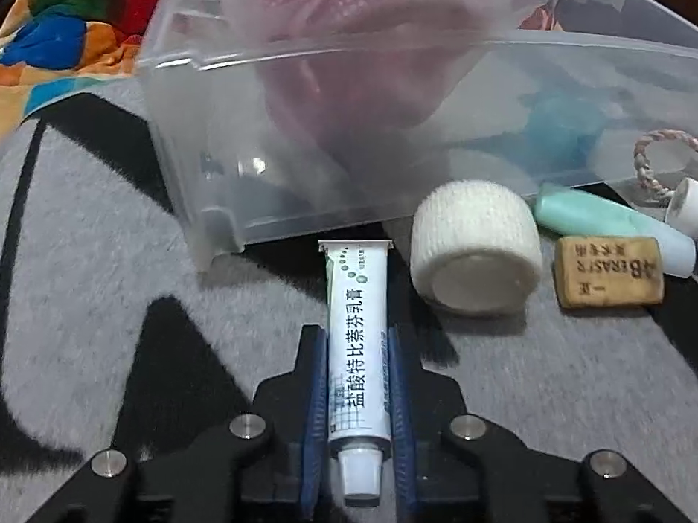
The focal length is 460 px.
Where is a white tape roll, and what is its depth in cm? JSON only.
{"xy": [473, 245], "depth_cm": 11.7}
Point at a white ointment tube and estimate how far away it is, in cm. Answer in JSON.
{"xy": [358, 329], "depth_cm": 11.1}
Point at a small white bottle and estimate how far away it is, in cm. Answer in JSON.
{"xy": [696, 205], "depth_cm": 15.4}
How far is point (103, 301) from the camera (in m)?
0.135
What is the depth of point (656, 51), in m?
0.138
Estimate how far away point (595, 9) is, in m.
0.250
